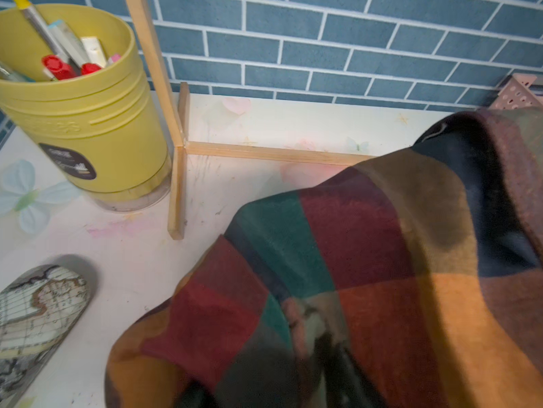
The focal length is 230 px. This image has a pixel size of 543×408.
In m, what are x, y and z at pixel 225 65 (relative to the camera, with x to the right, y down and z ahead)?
(-0.078, -0.223, 0.412)

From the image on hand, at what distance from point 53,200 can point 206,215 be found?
0.611 feet

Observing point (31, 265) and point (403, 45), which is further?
point (403, 45)

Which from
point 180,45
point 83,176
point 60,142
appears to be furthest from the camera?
point 180,45

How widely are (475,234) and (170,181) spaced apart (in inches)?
12.15

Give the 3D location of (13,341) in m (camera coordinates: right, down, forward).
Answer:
(-0.203, 0.101, 0.179)

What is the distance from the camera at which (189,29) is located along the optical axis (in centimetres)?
36.8

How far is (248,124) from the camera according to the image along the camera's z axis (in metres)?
0.396

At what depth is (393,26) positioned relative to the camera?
15.18 inches

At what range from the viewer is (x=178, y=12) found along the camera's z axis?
0.352m

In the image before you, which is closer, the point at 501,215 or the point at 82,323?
the point at 501,215

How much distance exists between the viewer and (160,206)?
0.969ft

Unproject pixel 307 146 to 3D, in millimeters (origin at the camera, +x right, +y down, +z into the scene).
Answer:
(60, -87, 385)

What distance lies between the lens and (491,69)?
1.480 feet

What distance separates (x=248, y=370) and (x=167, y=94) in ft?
0.941

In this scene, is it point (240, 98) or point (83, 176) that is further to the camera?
point (240, 98)

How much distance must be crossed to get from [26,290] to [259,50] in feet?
1.360

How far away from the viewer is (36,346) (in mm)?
186

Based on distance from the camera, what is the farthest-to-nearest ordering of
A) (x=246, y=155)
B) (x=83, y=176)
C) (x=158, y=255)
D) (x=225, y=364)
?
(x=246, y=155), (x=158, y=255), (x=83, y=176), (x=225, y=364)

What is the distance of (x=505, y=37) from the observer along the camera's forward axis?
41.0 cm

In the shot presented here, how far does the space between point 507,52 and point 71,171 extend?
700 mm

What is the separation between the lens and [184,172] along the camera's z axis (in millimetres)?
320

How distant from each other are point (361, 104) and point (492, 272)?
47.7 centimetres
